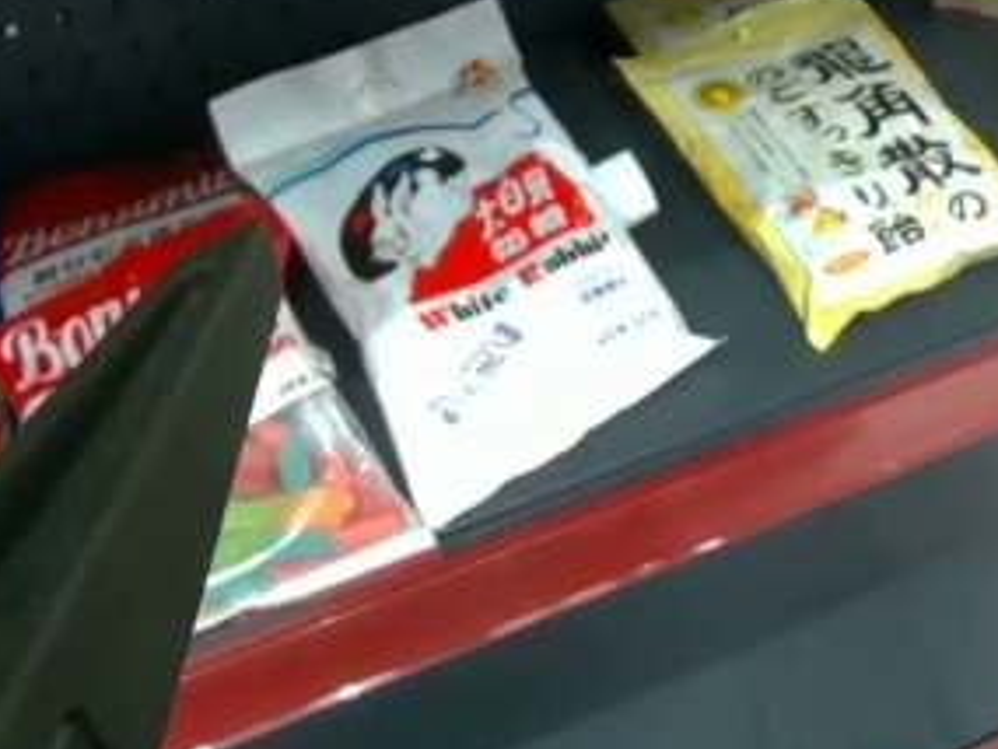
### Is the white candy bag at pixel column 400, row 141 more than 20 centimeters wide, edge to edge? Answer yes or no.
no

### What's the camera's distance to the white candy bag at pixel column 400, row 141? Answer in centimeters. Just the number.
50.2

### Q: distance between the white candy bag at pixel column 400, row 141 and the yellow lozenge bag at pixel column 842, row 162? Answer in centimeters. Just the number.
19.6

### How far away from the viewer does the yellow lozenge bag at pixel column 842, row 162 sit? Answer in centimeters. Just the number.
52.1

